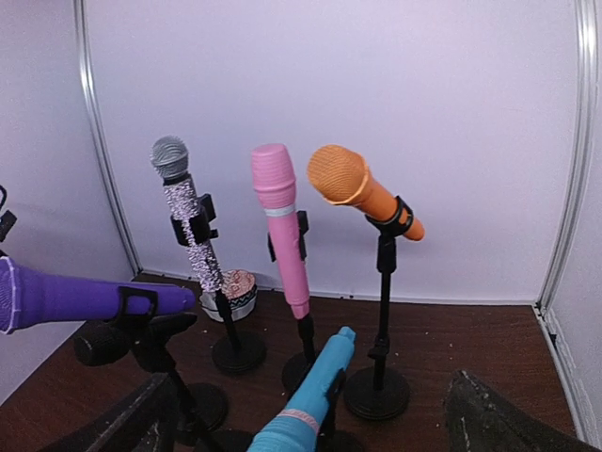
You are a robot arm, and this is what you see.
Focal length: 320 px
(1) Suppose the purple microphone located at <34, 297> and the blue microphone located at <292, 432> switched positions. On which side of the blue microphone located at <292, 432> would the purple microphone located at <34, 297> then be, left or right?
Solution: Right.
(2) To make the purple microphone located at <34, 297>'s bounding box enclose the blue microphone located at <292, 432> as well, do you extend it on the left or right side?
Solution: Right.
